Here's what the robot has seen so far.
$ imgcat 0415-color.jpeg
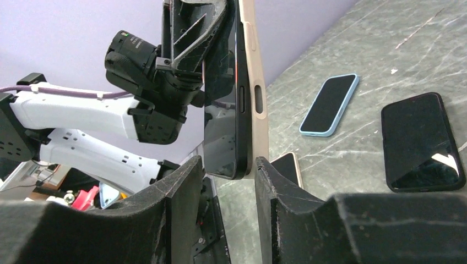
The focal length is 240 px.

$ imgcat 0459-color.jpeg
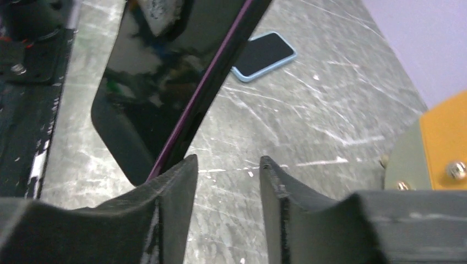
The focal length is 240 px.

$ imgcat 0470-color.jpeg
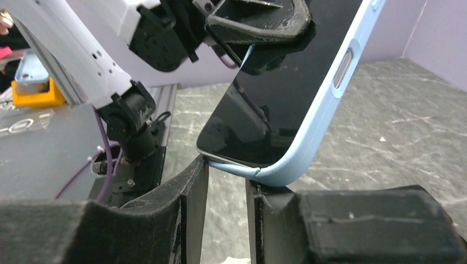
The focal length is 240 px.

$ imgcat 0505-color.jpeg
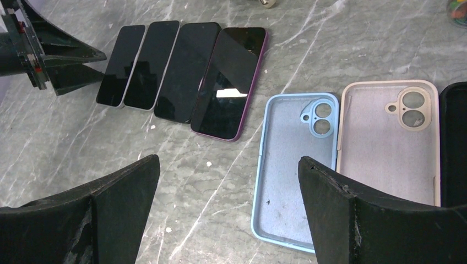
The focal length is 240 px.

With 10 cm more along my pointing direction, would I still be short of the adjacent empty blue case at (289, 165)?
No

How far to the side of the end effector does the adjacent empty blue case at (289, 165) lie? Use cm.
5.9 to the right

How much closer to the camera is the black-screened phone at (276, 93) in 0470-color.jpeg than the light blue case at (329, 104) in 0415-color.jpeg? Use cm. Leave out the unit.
36.1

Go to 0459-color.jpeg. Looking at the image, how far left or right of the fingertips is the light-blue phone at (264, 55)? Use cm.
5.6 to the right

